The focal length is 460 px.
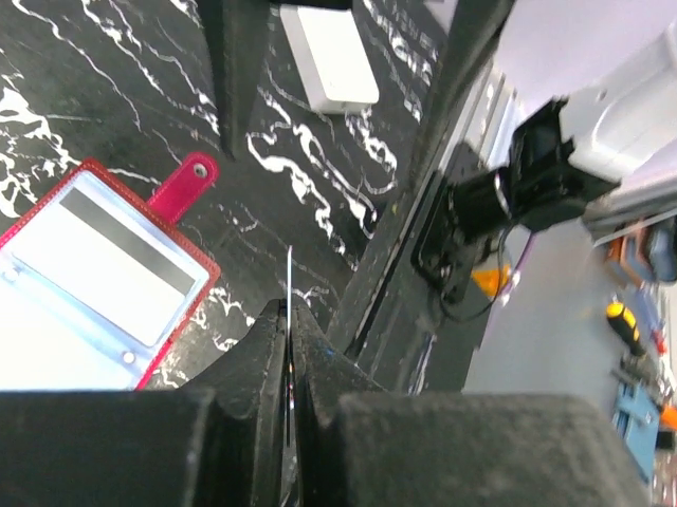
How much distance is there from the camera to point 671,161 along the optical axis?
665 mm

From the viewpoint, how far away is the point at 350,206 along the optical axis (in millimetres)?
395

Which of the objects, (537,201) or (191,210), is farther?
(537,201)

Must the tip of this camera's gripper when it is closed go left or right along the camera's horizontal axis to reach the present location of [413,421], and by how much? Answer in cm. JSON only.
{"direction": "right", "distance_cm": 2.2}

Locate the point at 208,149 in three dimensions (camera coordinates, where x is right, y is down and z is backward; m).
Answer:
(-0.091, -0.073, -0.313)

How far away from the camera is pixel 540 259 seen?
23.64 inches

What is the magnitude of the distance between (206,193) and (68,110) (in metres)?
0.10

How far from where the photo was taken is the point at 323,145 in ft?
1.29

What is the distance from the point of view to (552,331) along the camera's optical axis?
1.870 feet

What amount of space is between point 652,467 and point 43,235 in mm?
747

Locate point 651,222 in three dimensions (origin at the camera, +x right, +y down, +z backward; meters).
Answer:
(0.446, -0.045, -0.695)

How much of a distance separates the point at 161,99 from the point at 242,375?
0.27m

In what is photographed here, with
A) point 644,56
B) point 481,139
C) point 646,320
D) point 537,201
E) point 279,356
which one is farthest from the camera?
point 646,320

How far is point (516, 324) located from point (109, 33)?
0.47 m

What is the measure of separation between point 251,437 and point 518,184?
413mm

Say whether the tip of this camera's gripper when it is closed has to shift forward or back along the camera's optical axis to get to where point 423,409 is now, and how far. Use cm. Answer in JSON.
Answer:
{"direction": "back", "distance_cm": 11.5}

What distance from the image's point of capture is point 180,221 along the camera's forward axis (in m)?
0.28

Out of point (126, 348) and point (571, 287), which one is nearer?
point (126, 348)

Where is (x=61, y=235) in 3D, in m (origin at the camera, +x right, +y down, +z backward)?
(-0.145, -0.010, -0.227)

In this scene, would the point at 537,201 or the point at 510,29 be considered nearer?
the point at 537,201

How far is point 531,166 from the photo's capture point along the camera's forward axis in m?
0.40

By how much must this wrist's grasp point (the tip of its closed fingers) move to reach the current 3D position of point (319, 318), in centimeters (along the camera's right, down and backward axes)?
(0.2, 2.9, -19.0)

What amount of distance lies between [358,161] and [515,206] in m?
0.15

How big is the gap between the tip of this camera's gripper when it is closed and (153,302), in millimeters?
135

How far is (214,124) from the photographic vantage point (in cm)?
32.2

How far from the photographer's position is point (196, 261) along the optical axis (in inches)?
10.94

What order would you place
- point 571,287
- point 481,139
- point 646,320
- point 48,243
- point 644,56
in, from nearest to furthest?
point 48,243, point 644,56, point 481,139, point 571,287, point 646,320
